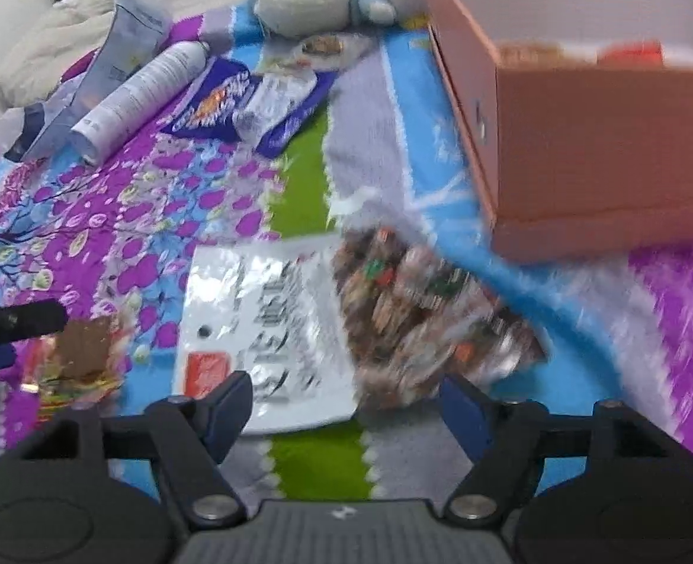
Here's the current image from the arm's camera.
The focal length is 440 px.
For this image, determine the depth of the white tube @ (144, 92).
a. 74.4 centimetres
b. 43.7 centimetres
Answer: b
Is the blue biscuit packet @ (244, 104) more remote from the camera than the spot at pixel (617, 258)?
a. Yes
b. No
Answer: a
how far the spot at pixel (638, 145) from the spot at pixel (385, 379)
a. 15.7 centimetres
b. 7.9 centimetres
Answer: a
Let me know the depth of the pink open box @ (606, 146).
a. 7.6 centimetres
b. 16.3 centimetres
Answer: b
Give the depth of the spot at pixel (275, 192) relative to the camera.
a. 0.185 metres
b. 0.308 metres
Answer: b
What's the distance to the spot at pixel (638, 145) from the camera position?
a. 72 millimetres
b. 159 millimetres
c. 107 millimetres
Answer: b
